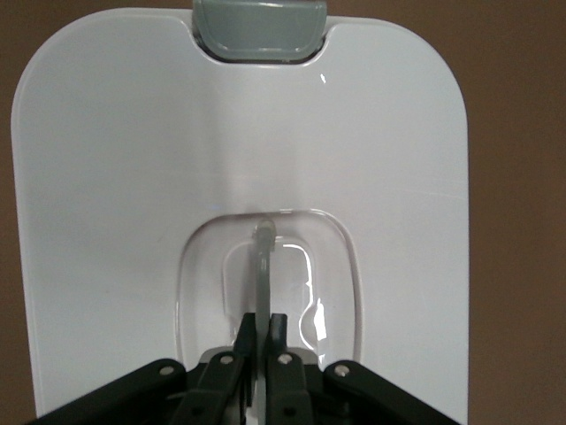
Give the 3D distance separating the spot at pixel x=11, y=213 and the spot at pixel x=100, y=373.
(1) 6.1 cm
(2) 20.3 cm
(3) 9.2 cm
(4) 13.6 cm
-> 2
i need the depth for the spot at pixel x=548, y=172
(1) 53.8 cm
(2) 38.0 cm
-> 2
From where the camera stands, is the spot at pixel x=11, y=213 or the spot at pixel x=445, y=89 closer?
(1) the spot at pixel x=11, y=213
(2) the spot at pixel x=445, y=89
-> 2
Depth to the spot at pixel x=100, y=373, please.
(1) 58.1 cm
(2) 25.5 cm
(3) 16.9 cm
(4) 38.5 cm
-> 3
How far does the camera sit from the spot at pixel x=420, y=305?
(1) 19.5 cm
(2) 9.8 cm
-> 1
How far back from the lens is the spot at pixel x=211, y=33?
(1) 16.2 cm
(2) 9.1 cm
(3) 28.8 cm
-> 1
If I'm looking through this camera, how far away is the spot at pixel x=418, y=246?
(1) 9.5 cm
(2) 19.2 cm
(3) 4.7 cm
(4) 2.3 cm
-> 2
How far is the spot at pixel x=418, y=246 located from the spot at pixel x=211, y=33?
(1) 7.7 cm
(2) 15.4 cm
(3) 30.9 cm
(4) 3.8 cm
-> 2
